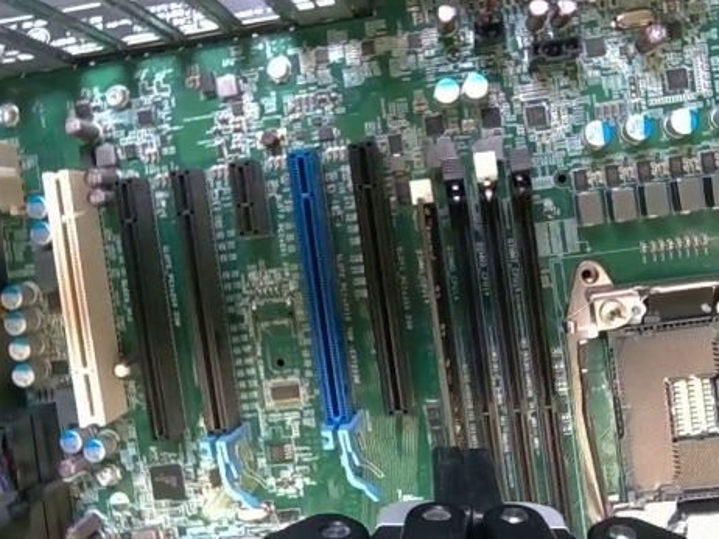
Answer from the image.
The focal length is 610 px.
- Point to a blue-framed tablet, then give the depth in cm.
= no blue-framed tablet in view
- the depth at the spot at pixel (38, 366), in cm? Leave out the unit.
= 22.8
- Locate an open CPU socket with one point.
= (691, 401)
